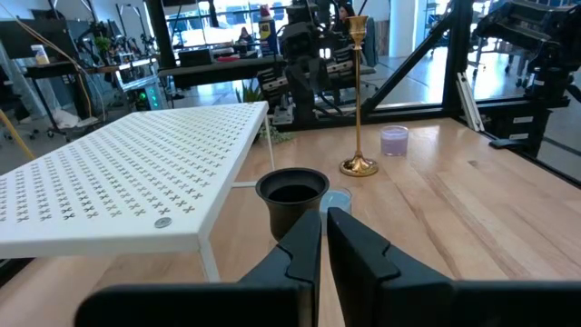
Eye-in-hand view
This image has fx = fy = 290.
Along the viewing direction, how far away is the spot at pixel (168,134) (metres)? 0.334 m.
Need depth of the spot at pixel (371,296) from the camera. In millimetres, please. 62 mm.
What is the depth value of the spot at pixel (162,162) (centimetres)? 25.8 cm.
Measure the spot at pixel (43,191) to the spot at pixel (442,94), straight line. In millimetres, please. 775 mm.
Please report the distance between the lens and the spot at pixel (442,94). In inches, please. 28.4 in.
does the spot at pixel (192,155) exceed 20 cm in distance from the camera Yes.
